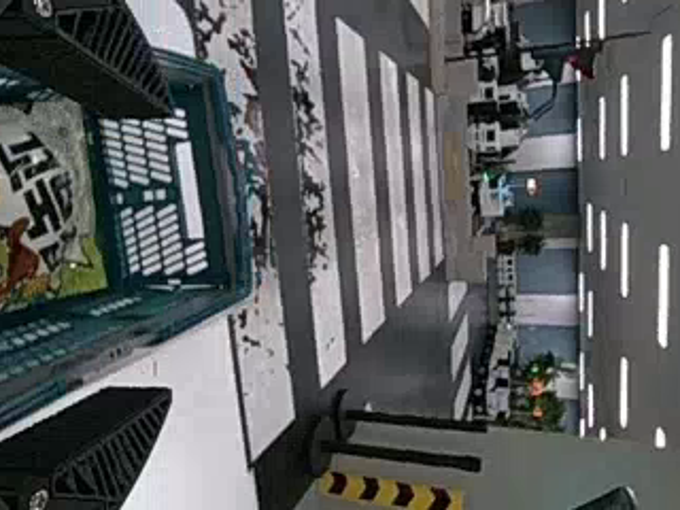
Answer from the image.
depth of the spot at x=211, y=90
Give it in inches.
15.8 in
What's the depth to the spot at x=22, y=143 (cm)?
35.6 cm
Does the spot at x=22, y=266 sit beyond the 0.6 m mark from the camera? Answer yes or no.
no
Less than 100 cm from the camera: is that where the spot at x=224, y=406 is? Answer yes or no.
yes
